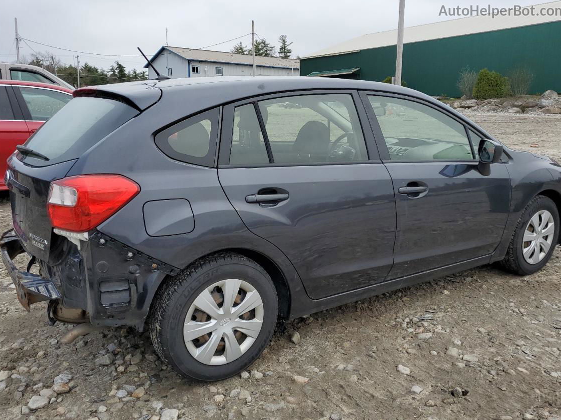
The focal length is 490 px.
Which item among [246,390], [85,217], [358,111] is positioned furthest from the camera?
[358,111]

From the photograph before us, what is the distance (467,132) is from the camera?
12.1ft

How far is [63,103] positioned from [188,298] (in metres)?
5.52

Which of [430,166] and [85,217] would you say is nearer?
[85,217]

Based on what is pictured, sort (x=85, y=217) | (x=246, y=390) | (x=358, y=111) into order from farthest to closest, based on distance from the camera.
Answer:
(x=358, y=111) → (x=246, y=390) → (x=85, y=217)

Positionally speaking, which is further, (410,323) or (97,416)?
(410,323)

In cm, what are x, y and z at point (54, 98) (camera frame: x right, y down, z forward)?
(-315, -156, 690)

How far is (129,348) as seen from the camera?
3.09 meters

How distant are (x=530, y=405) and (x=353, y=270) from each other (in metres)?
1.17

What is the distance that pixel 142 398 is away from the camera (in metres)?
2.62

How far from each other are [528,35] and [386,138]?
113 ft

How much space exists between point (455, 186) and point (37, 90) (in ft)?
19.3

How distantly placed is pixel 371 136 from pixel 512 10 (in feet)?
133

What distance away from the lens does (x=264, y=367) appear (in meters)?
2.90

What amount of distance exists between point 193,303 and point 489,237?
2409mm

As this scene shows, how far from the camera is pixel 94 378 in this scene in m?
2.80

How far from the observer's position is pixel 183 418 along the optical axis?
96.7 inches

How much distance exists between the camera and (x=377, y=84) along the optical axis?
3.39 metres

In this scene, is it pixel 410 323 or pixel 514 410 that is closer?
pixel 514 410

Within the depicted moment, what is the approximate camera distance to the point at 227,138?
2651 millimetres

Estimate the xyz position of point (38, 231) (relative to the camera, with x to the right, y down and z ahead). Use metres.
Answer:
(-1.25, 0.11, 2.56)

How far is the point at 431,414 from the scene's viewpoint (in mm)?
2476

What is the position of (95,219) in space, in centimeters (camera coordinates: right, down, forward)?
(-85, 4, 228)
